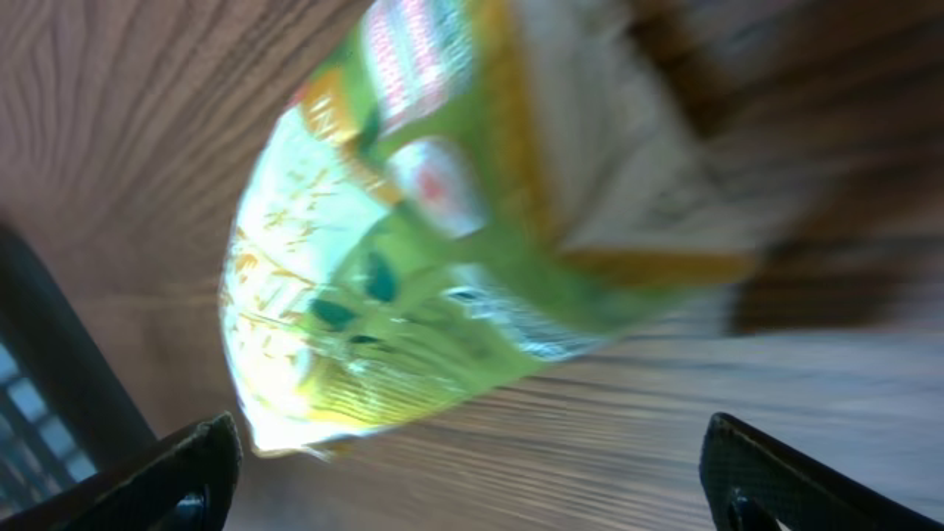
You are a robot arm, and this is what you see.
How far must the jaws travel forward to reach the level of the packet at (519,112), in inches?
0.4 inches.
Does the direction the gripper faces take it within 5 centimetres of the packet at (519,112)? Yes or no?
No.
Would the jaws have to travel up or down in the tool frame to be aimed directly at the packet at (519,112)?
Up.
